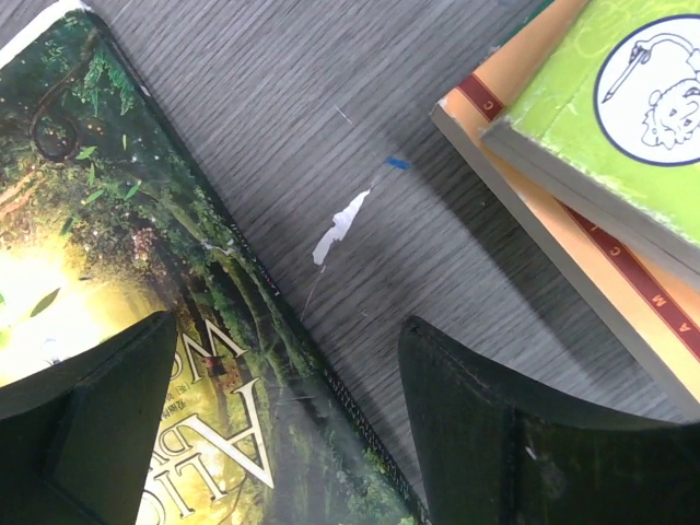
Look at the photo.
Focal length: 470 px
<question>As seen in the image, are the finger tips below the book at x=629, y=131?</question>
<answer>yes</answer>
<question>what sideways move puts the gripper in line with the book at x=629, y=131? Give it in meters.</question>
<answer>right by 0.058 m</answer>
